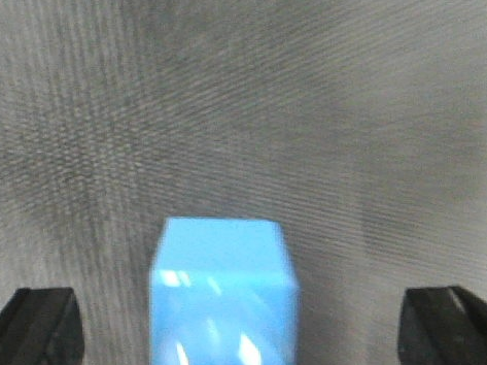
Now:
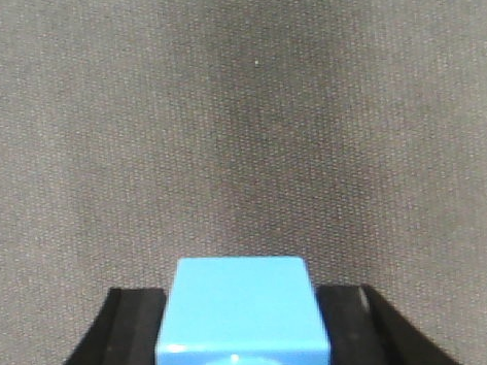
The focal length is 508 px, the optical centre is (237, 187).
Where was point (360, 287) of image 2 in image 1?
on the gripper
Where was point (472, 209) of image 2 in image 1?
[483, 176]
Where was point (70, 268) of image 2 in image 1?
out of view
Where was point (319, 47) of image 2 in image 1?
out of view
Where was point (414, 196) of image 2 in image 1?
[403, 157]
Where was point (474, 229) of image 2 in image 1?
[482, 204]
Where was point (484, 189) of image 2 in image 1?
out of view
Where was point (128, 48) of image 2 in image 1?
out of view
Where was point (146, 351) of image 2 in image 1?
on the gripper
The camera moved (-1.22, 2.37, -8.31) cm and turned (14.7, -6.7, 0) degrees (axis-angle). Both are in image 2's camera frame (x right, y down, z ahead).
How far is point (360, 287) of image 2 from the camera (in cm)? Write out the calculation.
Match in image 1: it moves with the camera, so can't triangulate
Depth by eye ≈ 10.5 cm
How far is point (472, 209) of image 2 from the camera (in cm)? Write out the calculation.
Match in image 1: (483, 176)
Lens distortion: small
Corrected for the turn = (483, 176) rotated by (-14.7, 6.7, 0) degrees = (570, 313)
Disparity in y = 313 − 209 = 104 px
Pixels from centre = 313 − 187 = 126 px
Depth = (focal length × move down − pixels from centre × move ahead) ÷ disparity = (508 × 2.37 − 126 × (-8.31)) ÷ 104 = (1203.96 − (-1047.06)) ÷ 104 = 2251.02 ÷ 104 = 21.6 cm
